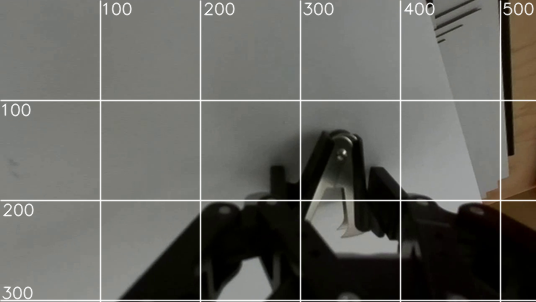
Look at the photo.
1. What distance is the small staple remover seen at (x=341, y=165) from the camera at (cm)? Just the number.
15.6
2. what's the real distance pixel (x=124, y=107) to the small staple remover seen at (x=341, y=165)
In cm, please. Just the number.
11.0
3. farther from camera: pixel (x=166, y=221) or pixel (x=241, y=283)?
pixel (x=241, y=283)
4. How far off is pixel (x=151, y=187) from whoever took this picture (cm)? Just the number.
17.6
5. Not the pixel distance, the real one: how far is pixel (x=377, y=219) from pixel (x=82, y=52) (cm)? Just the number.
15.6
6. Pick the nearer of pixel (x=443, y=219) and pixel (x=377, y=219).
pixel (x=443, y=219)
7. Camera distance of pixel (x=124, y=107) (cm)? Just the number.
14.7
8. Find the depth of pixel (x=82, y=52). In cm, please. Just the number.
13.2
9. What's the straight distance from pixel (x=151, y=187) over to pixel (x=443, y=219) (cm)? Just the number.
14.6
